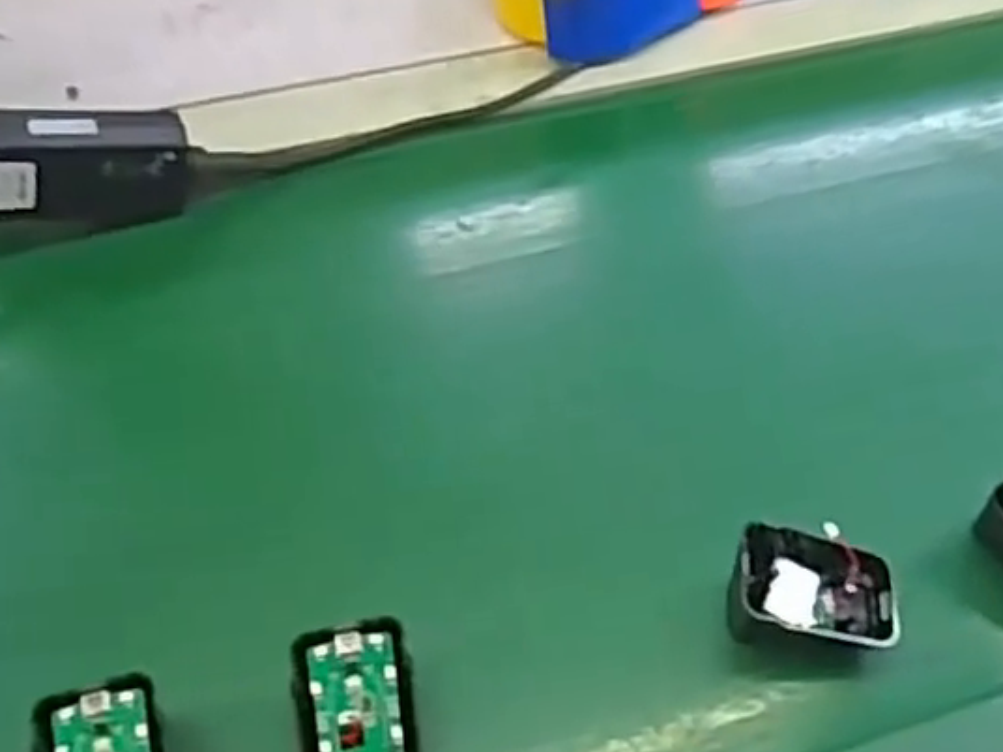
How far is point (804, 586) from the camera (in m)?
0.470
